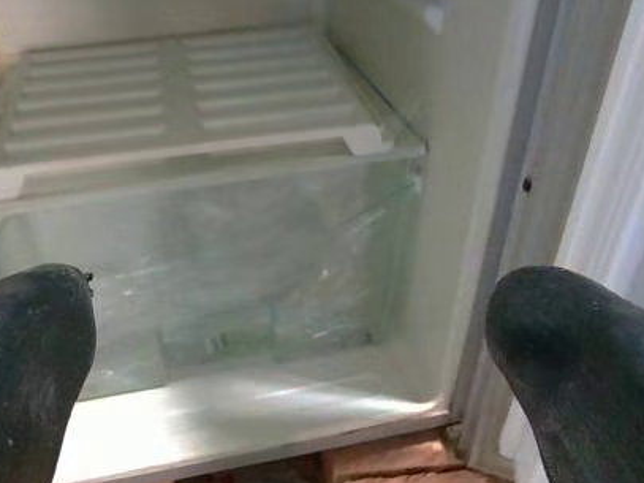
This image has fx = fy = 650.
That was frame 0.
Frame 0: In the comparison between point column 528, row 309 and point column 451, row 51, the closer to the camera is point column 528, row 309.
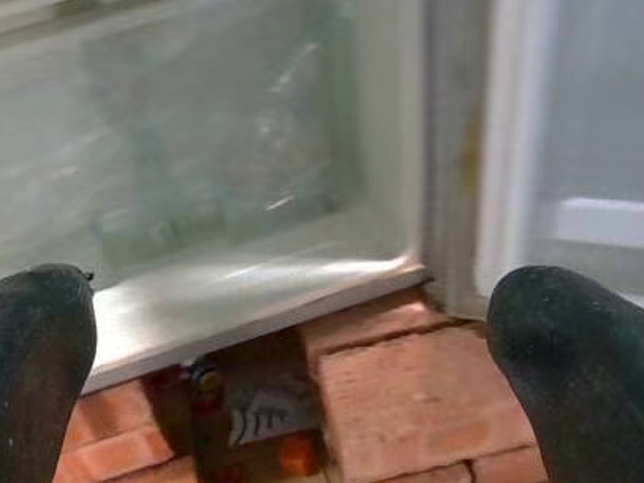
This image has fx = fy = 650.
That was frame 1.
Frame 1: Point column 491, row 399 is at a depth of 20 inches.
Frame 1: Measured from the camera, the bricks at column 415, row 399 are 20 inches away.
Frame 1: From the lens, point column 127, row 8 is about 17 inches away.
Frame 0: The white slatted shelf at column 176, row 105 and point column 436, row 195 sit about 9 inches from each other.
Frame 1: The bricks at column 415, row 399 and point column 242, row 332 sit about 6 inches from each other.
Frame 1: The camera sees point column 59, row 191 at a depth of 20 inches.
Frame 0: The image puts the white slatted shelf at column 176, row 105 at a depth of 21 inches.
